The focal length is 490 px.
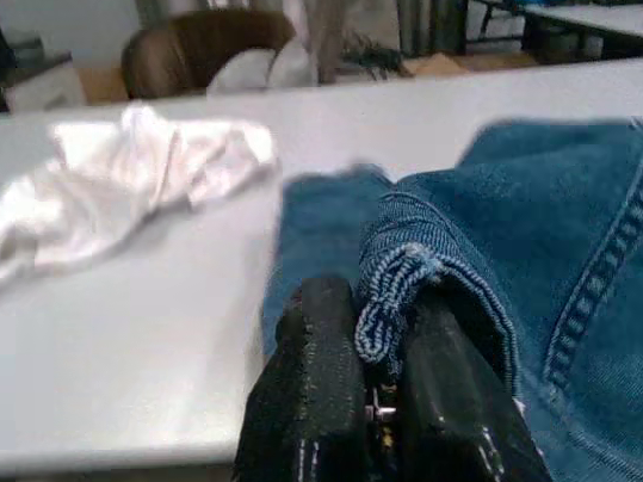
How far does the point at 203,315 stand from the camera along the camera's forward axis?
0.306 m

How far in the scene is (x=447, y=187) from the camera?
5.27 inches

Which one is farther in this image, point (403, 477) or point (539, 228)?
point (539, 228)

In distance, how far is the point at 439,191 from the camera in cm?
13.3

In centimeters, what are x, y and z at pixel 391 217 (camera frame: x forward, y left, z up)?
(10.5, -1.5, 0.5)

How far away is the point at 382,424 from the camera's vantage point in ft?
0.217

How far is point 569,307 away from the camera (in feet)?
0.444

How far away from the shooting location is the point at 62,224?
377 mm

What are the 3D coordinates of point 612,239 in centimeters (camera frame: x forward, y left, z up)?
(13.9, -8.5, 0.0)

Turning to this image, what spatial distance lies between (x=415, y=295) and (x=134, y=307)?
11.06 inches

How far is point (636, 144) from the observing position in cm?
15.1

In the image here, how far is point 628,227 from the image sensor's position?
14.0 cm

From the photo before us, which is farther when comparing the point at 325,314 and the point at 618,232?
the point at 618,232

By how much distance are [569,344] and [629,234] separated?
0.123 ft

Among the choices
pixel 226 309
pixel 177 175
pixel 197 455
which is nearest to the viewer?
pixel 197 455

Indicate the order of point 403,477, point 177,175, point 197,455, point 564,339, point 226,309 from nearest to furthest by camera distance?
point 403,477 < point 564,339 < point 197,455 < point 226,309 < point 177,175

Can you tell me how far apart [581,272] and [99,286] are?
0.306 meters

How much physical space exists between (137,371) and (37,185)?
234mm

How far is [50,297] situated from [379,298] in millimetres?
325

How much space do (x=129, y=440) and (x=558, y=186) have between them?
0.228m

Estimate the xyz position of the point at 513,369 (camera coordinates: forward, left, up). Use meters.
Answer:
(0.081, -0.033, -0.022)

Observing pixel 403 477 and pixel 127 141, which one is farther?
pixel 127 141

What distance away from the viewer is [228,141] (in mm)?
465
